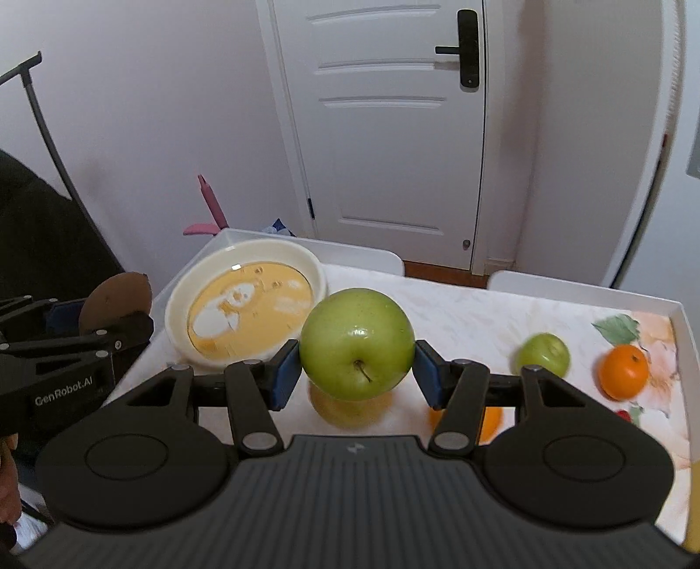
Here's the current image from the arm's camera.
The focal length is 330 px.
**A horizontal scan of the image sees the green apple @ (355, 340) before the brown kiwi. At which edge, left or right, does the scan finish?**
left

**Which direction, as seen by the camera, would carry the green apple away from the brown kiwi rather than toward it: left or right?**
right

